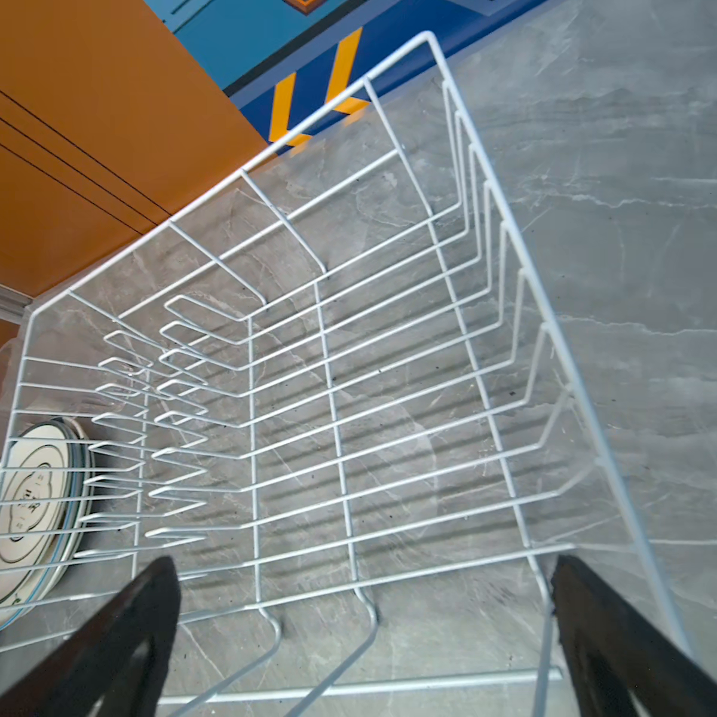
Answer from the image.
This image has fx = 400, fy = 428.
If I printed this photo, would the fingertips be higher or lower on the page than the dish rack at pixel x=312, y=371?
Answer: lower
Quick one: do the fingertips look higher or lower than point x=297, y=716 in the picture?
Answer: higher
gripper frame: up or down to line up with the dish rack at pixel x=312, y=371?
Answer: down
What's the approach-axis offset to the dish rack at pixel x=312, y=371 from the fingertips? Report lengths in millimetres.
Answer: 253 mm
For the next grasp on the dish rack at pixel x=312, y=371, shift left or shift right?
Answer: left
